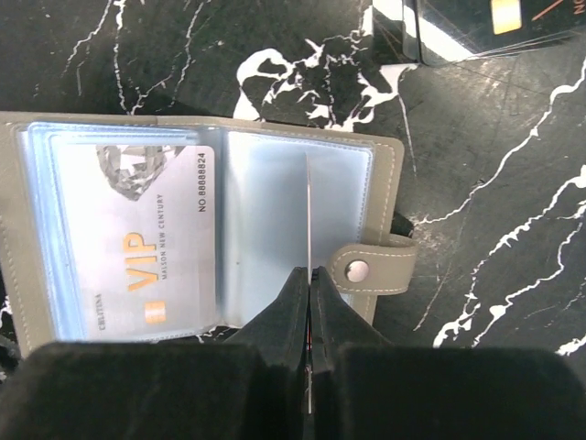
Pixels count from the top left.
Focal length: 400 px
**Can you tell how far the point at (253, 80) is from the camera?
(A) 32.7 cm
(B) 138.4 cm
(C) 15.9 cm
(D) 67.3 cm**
C

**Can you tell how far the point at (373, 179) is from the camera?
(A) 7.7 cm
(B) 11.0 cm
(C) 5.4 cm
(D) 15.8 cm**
D

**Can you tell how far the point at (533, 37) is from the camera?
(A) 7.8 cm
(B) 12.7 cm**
B

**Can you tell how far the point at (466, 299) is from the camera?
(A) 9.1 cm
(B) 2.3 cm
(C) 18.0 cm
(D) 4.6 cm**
C

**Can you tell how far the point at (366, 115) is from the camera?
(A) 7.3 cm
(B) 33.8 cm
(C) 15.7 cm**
C

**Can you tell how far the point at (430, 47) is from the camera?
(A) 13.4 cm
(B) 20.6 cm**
A

